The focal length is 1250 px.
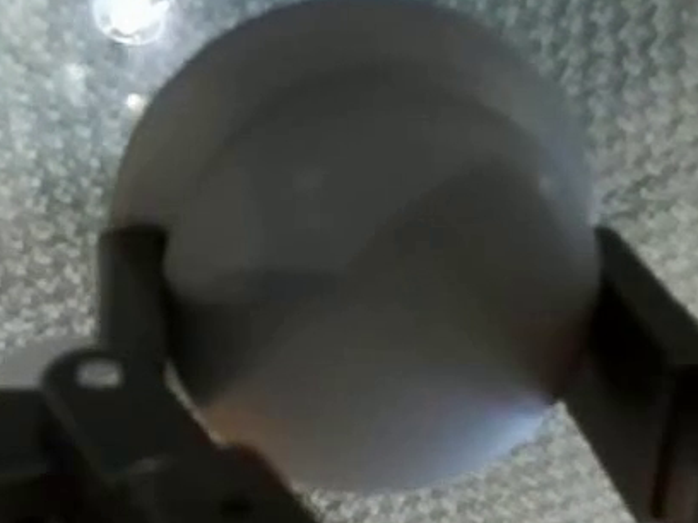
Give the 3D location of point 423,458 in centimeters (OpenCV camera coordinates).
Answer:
(0.9, 2.4, 16.0)

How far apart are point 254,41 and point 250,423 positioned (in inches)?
1.88

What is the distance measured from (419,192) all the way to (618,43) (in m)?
0.07

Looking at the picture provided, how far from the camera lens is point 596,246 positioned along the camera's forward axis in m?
0.16

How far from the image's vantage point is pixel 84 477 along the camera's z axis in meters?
0.11

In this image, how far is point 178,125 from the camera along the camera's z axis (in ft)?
0.51

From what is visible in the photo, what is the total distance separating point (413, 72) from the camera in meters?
0.16

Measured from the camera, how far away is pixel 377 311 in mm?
153

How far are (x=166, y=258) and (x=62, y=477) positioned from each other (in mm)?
43

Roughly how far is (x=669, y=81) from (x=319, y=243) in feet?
0.27

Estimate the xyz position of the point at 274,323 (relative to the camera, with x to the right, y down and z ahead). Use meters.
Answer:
(-0.009, 0.007, 0.152)

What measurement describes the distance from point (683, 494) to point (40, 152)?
107 millimetres

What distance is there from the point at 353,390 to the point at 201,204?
1.15 inches

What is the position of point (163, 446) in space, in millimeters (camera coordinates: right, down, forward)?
(-16, 16, 109)

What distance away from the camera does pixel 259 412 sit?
154mm

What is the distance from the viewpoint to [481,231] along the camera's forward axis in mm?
153

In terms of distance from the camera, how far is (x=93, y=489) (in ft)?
0.35

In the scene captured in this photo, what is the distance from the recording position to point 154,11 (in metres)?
0.19
